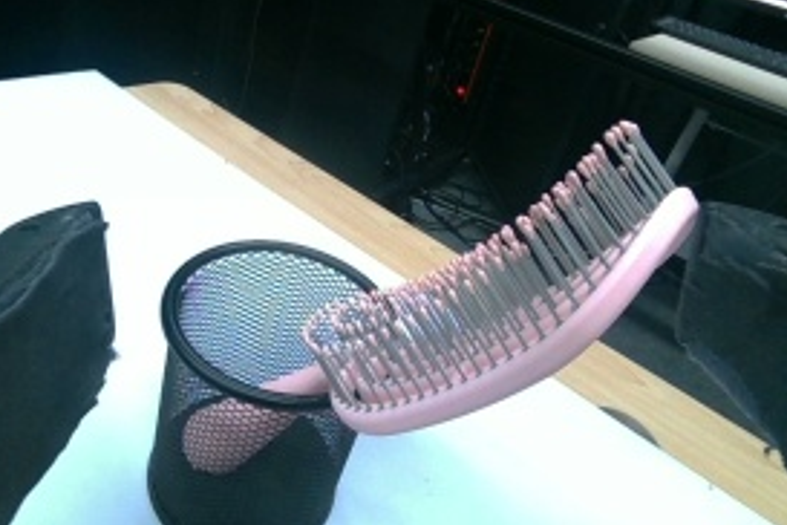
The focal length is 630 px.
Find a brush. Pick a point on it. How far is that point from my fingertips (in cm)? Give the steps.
Where the fingertips would meet: pixel (391, 221), depth ≈ 11.2 cm
Brush: pixel (430, 347), depth ≈ 16.2 cm
Forward = object depth - fingertip depth = 16.2 - 11.2 = 5.0 cm
Right of the fingertips ≈ 1.4 cm
Down from the fingertips ≈ 3.6 cm
Distance = √(forward² + right² + down²) = √(5.0² + 1.4² + 3.6²) = 6.3 cm
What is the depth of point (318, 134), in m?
1.631
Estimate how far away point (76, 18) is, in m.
1.288
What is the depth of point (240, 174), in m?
0.516
